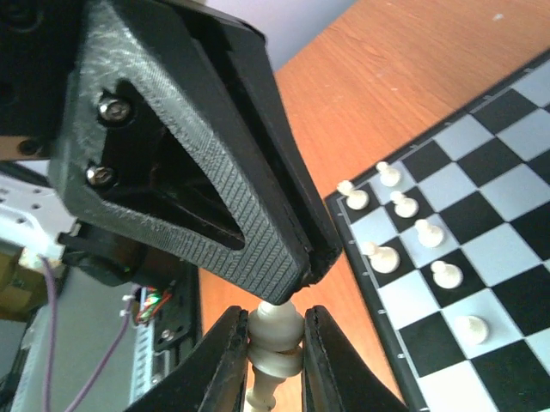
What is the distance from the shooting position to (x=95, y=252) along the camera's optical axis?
1.115 ft

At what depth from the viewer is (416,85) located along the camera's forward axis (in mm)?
339

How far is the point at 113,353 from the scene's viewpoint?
1.540 ft

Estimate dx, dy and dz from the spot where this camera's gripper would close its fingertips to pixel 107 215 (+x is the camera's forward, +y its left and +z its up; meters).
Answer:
(0.001, 0.050, 0.030)

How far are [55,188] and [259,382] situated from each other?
0.280 ft

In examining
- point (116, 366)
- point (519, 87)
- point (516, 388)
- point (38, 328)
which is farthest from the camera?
point (38, 328)

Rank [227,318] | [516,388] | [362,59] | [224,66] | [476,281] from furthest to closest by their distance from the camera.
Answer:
[362,59]
[476,281]
[516,388]
[224,66]
[227,318]

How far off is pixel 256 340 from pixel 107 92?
72 mm

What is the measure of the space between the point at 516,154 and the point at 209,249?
23.8cm

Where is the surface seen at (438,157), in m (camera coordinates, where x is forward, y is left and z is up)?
(0.266, -0.131, 0.037)

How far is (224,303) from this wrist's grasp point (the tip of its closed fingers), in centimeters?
29.1

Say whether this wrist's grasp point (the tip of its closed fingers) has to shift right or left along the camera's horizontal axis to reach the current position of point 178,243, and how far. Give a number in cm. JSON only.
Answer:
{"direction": "left", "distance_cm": 2.7}

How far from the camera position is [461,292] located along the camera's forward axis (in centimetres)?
21.1

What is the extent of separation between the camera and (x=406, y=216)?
0.258 metres

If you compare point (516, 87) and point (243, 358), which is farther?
point (516, 87)

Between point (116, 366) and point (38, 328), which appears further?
point (38, 328)

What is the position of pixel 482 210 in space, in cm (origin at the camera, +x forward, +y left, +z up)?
(22.6, -14.1, -0.4)

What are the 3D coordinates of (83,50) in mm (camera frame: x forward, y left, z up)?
(81, 46, 37)

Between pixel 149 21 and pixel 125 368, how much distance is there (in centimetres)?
47.2

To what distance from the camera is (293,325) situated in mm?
85

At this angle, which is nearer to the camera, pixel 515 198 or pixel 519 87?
pixel 515 198

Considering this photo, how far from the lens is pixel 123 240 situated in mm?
365

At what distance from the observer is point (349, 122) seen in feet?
1.235

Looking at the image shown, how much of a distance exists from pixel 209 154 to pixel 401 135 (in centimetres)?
28.6

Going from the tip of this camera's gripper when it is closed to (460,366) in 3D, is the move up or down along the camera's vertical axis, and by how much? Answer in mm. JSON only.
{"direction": "down", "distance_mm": 62}

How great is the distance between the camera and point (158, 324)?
0.422 m

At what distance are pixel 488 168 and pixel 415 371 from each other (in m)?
0.147
